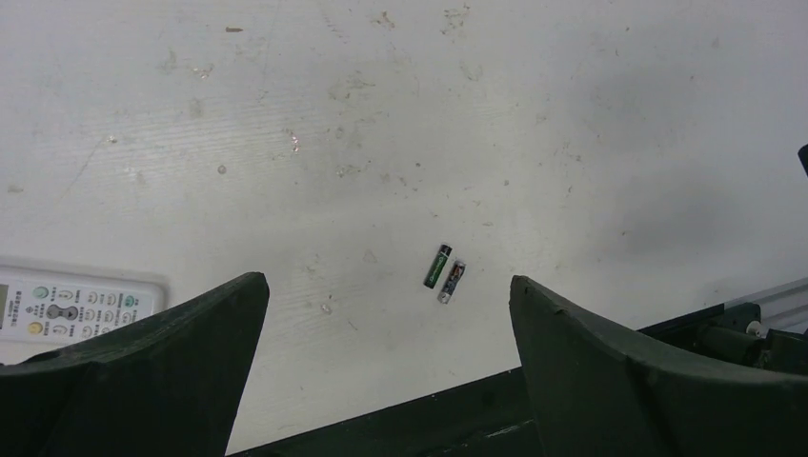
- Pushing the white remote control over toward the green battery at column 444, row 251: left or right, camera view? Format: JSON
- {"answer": "right"}
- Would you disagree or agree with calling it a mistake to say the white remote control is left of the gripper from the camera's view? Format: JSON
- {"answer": "disagree"}
